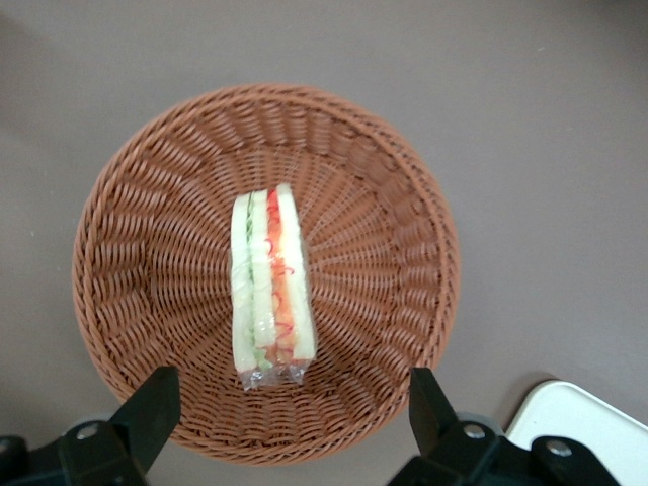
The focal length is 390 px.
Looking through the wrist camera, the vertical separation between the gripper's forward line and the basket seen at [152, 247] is 2.4 cm up.
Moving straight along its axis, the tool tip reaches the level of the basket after 17.8 cm.
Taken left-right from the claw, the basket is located 13.6 cm left.
